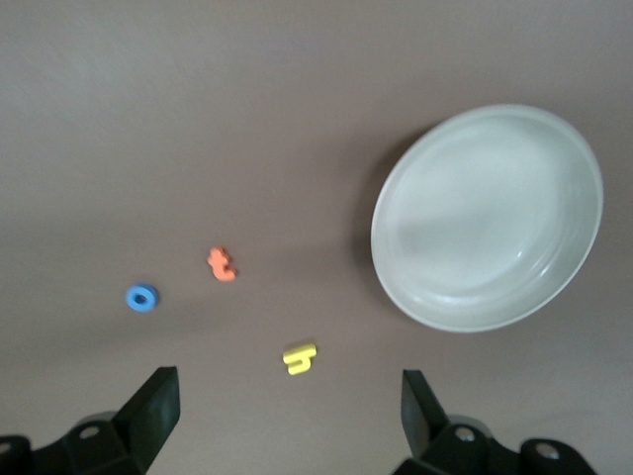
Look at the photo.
### The point at (192, 198) is how far from the camera? Use a full sentence.
From where the picture was taken, the point at (192, 198) is about 12.6 inches away.

### The point at (447, 44) is how far from the camera? Use a full sentence.
From where the picture was taken, the point at (447, 44) is about 11.5 inches away.

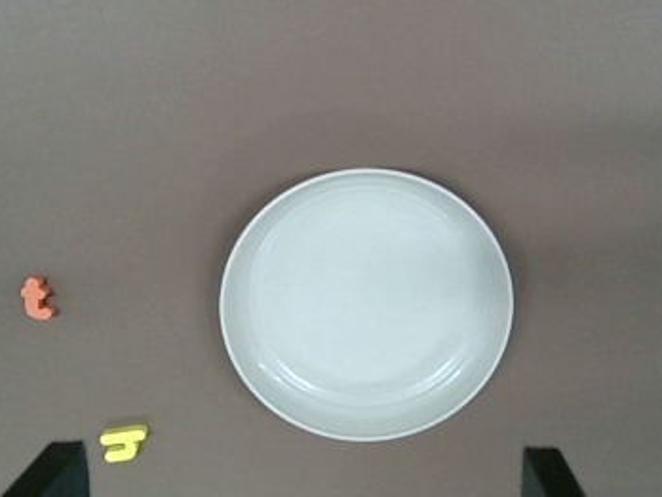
### The point at (324, 172) is how far from the camera? Use a full sentence.
From where the picture was taken, the point at (324, 172) is about 19.5 inches away.

### The point at (153, 98) is how far from the camera? Use a full sentence.
From where the picture was taken, the point at (153, 98) is about 18.9 inches away.

